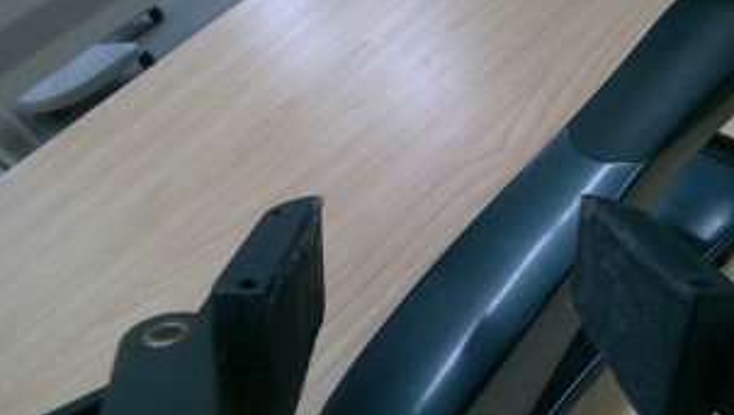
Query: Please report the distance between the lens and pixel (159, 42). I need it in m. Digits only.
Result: 1.904
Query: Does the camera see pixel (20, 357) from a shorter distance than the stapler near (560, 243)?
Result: No.
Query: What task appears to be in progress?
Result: Reaching to grasp a stapler.
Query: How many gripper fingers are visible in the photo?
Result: Two gripper fingers are visible.
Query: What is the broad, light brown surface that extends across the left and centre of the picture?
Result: It is a tabletop with a wood-grain finish.
